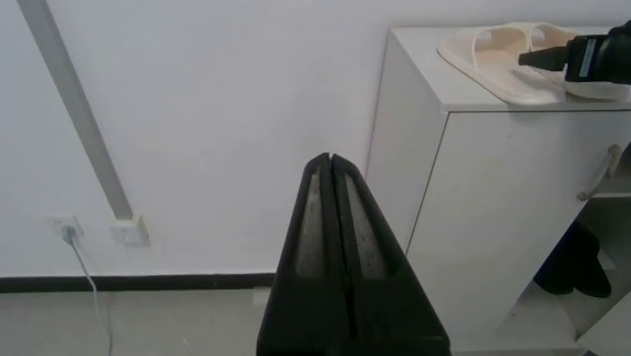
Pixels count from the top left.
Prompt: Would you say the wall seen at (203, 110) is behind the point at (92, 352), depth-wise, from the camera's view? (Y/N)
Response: N

